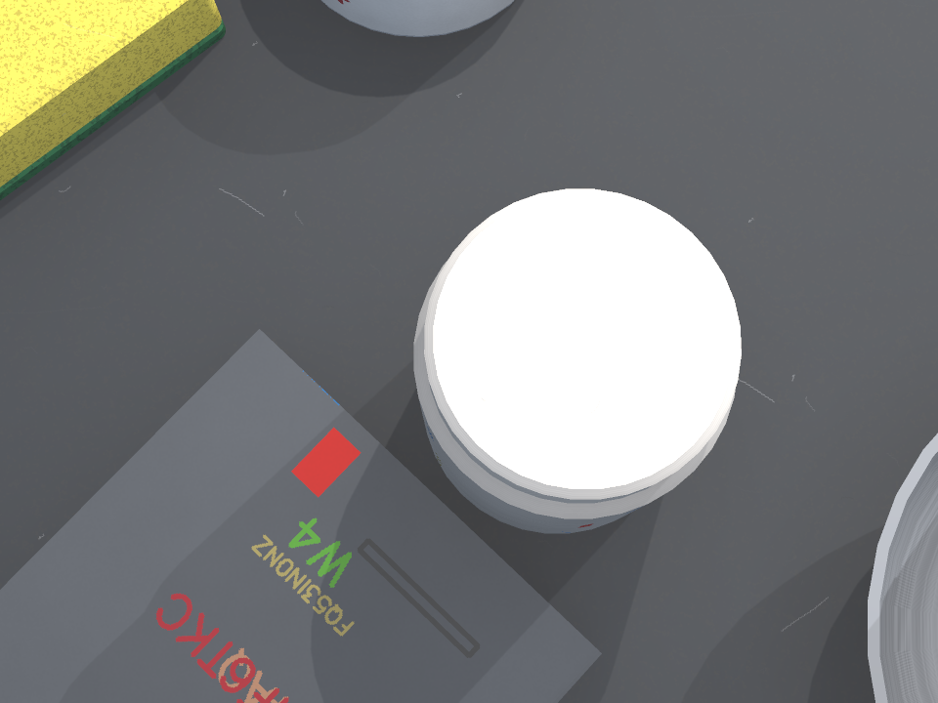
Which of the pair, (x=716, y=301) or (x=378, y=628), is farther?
(x=378, y=628)

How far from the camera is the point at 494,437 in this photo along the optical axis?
273 mm

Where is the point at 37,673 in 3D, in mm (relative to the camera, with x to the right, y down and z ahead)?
(-114, 85, 340)

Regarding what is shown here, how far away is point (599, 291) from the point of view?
11.00 inches

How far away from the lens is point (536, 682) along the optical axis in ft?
1.114

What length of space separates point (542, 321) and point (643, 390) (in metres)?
0.026

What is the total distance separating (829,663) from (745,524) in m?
0.044

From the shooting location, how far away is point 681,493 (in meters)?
0.366

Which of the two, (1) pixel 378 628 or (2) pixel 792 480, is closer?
(1) pixel 378 628

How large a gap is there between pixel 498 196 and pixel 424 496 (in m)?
0.094

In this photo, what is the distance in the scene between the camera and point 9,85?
35.3cm

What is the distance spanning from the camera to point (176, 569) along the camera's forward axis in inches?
13.57

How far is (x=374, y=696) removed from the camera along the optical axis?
0.339 metres

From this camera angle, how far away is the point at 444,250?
0.380 metres

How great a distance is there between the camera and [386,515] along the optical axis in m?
0.348

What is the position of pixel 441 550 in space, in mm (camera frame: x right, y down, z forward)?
(-7, 53, 346)

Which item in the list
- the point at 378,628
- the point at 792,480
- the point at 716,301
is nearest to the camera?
the point at 716,301

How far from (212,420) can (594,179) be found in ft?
0.434

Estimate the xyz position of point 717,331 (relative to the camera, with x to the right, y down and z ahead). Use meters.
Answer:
(0.054, -0.004, 0.278)

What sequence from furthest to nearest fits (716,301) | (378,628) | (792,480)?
(792,480)
(378,628)
(716,301)

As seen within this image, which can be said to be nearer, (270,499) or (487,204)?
(270,499)

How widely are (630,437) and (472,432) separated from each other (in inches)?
1.32

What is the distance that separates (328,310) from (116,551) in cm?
9.0
